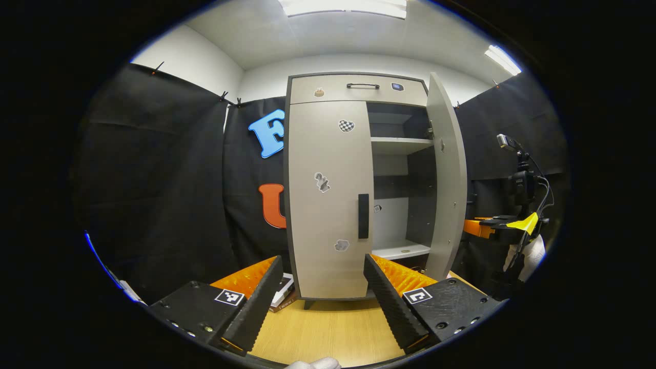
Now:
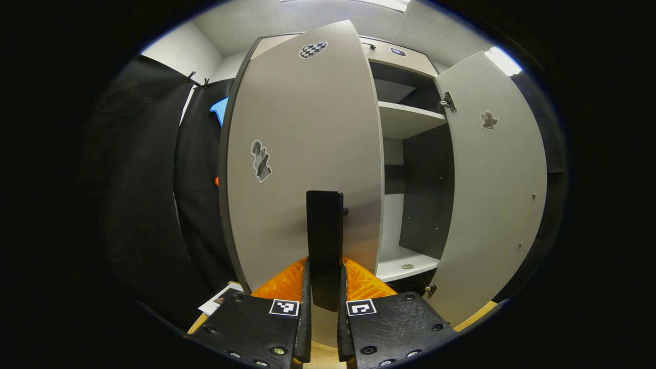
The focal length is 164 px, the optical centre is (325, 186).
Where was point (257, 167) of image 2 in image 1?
[319, 186]
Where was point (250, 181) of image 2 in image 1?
[316, 194]
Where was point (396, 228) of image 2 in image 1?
[401, 221]
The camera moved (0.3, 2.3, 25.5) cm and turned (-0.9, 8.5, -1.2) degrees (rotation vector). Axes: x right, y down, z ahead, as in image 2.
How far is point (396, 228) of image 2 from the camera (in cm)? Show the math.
Same point in image 1: (401, 221)
Lens distortion: too large to triangulate
Depth ≈ 53.4 cm
